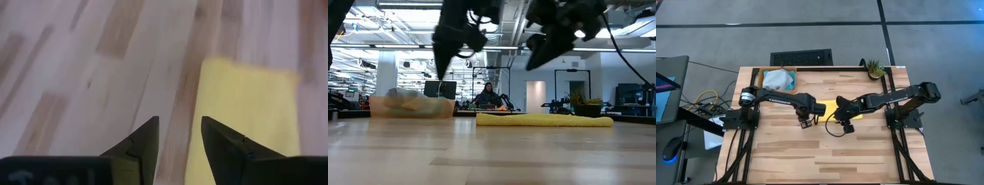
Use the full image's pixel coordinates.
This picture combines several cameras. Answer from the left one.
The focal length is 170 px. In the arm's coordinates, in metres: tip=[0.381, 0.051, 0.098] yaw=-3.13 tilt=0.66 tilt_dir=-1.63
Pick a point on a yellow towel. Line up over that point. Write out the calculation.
Yellow towel: at (246, 118)
Spot straight below the gripper: (168, 134)
Gap right in the image ≈ 0.109 m
Gap up in the image ≈ 0.021 m
Image right, in the arm's axes = (cos(yaw), sin(yaw)) = (cos(-3.13), sin(-3.13)) = (-1.000, -0.012)
Image up, in the arm's axes = (-sin(yaw), cos(yaw)) = (0.012, -1.000)
Move = gap right · image right + gap up · image up = 0.109 · (-1.000, -0.012) + 0.021 · (0.012, -1.000) = (-0.109, -0.022) m
Goal = tip + move = (0.381, 0.051) + (-0.109, -0.022) = (0.272, 0.029) m
Length of the move = √((-0.109)² + (-0.022)²) = 0.111 m
Lined up already (within 0.02 m)? 0.111 ≥ 0.02, so no
